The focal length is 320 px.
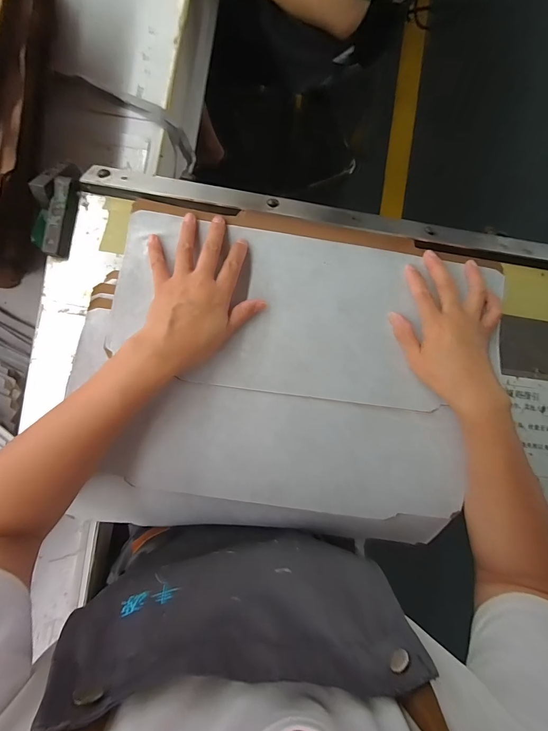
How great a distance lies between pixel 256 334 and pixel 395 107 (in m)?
1.365

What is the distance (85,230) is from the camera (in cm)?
34.6

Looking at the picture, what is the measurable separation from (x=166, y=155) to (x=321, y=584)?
58.0 cm

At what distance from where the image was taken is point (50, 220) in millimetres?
329

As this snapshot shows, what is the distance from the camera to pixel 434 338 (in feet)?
1.098

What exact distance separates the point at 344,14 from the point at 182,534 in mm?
775

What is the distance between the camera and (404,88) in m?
1.178

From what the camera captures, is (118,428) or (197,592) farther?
(118,428)

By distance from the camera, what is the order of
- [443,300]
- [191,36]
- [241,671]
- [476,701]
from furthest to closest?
[191,36] > [443,300] > [476,701] > [241,671]

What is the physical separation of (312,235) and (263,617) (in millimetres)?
360

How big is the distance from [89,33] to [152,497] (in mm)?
639

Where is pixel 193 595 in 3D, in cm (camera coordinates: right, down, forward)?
(-6.1, 17.5, 24.6)

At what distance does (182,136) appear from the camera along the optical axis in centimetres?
49.8

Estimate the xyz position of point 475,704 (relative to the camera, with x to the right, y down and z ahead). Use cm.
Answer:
(13.4, 22.5, 21.4)

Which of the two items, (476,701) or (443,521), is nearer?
(476,701)

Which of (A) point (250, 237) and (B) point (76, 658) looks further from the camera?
(A) point (250, 237)

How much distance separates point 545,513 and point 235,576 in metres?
0.305

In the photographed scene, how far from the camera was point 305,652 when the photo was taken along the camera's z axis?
211mm

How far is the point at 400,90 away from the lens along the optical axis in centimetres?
119.5

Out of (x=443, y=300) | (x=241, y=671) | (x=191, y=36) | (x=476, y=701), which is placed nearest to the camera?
(x=241, y=671)

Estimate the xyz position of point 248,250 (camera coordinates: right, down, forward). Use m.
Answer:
(-0.028, -0.126, 0.354)

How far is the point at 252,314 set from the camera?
0.342m

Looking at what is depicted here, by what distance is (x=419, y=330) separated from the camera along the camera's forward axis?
0.349m
